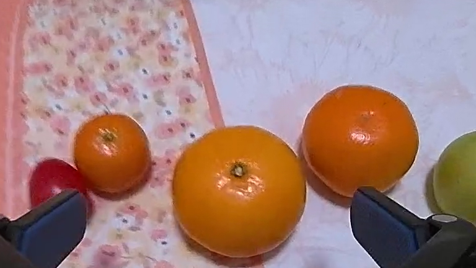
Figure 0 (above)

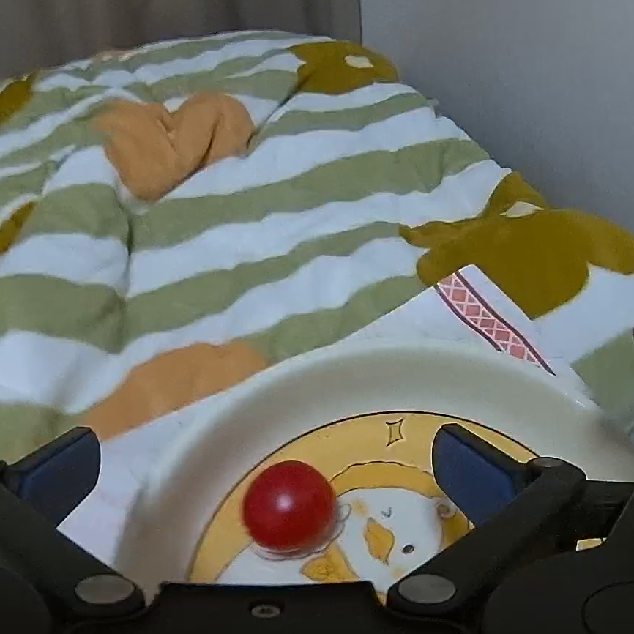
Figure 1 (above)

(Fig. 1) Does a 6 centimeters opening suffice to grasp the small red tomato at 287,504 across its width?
yep
